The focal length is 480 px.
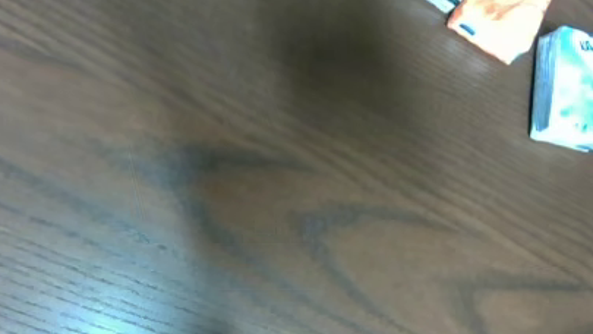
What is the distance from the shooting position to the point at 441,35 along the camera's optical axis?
32.0cm

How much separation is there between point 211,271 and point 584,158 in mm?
272

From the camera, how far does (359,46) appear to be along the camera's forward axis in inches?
12.06

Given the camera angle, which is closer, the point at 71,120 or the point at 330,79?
the point at 71,120

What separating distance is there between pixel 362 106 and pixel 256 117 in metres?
0.067

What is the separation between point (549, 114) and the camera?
30.3 cm

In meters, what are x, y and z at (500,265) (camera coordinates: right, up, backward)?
(0.136, -0.066, -0.308)

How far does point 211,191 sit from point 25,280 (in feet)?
0.348

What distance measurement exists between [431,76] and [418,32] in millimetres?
30

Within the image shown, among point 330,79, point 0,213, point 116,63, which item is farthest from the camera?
point 330,79

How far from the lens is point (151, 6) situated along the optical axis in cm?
28.2

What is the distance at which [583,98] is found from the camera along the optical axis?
1.003ft

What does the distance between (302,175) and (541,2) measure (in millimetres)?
191

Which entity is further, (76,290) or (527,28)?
(527,28)

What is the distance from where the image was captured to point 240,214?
0.905 ft

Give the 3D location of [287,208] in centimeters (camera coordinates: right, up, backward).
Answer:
(-0.5, -2.5, -28.2)

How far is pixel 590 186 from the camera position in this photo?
33.1 centimetres

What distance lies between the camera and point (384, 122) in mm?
303

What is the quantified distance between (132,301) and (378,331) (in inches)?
5.70

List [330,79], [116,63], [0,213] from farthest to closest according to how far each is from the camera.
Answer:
[330,79], [116,63], [0,213]

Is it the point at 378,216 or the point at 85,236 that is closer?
the point at 85,236

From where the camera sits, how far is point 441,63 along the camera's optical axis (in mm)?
318

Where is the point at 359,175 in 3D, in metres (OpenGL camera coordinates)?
(0.039, -0.005, -0.295)
